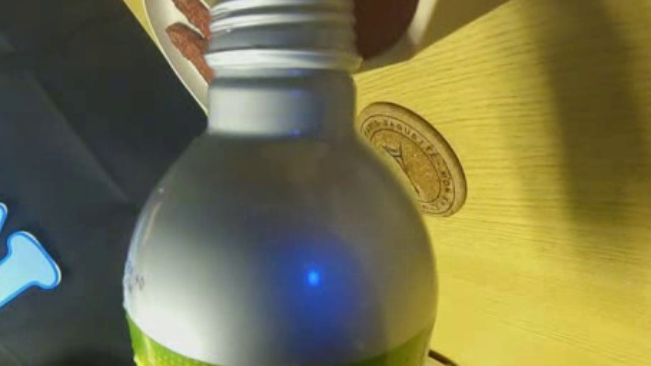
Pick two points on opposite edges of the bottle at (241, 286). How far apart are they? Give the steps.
Actual span ≈ 5.9 cm
Edges: (127, 310), (431, 248)
Span in pixels = sqrt((431 - 127)^2 + (310 - 248)^2) = 310 px
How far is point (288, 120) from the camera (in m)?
0.08
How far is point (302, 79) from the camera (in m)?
0.08
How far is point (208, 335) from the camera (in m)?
0.08
